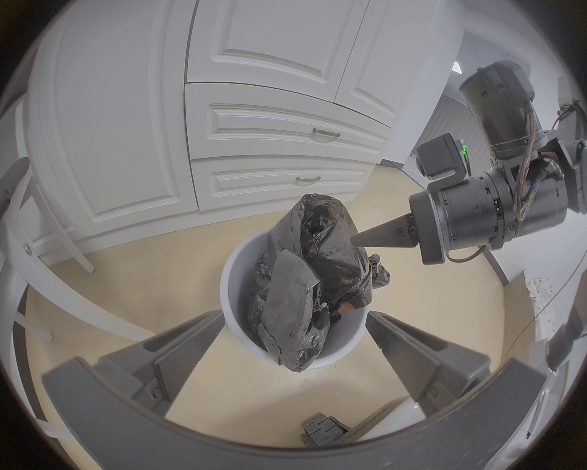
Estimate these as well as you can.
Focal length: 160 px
Which one is more distant from the lens: the spot at (x=427, y=244) or the spot at (x=300, y=185)?
The spot at (x=300, y=185).

From this vantage point, how far off is the spot at (x=239, y=215), in cm?
59 centimeters.

What's the 3D distance the spot at (x=300, y=158) to the spot at (x=427, y=244), in cm?
49 centimeters.

Please tell me the depth of the spot at (x=399, y=118) as seen from the camera. Measure in cm.
52 centimeters.

